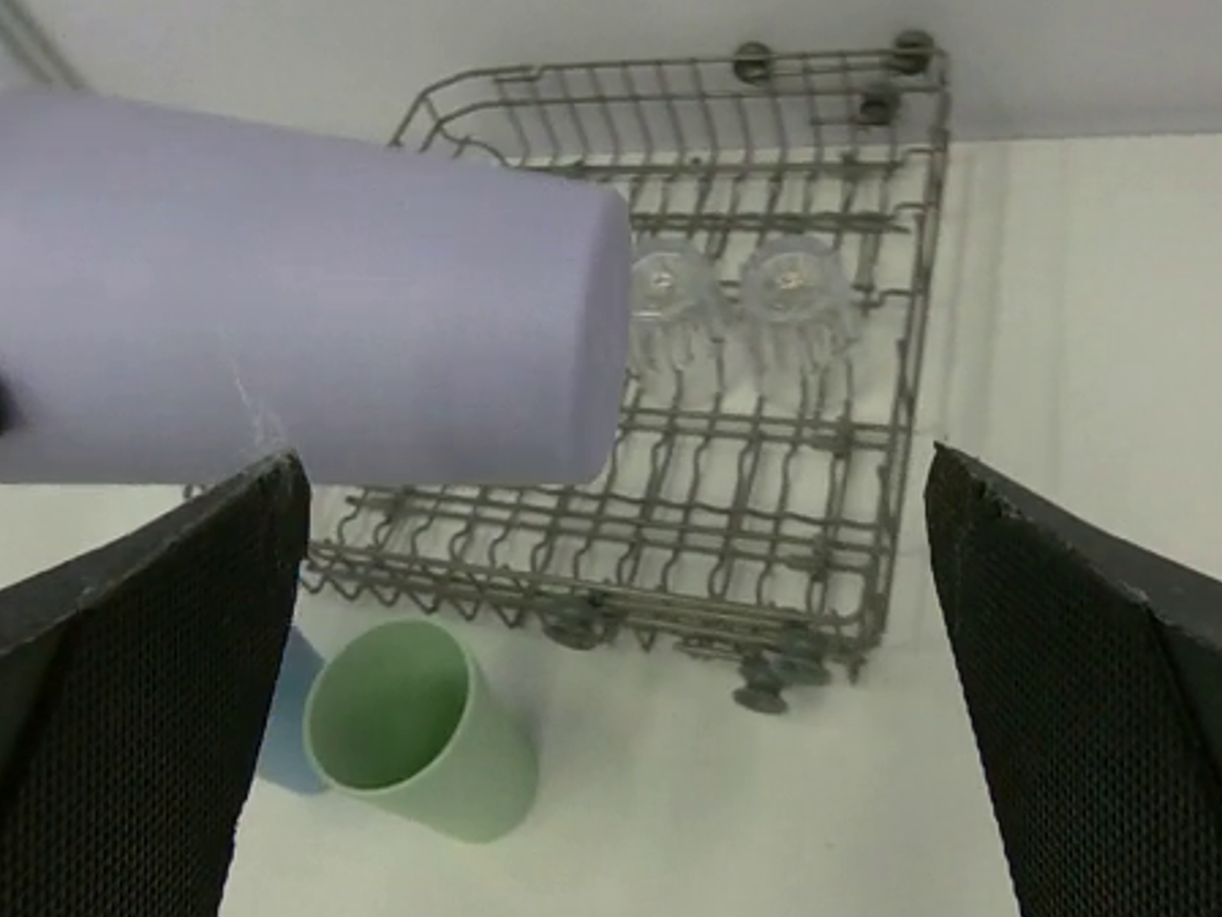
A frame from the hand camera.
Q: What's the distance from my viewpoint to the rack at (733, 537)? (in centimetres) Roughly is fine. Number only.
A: 64
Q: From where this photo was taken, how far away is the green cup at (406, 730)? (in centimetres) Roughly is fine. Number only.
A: 56
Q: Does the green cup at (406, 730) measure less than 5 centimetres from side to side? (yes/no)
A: no
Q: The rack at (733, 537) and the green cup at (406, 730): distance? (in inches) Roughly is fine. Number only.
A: 9
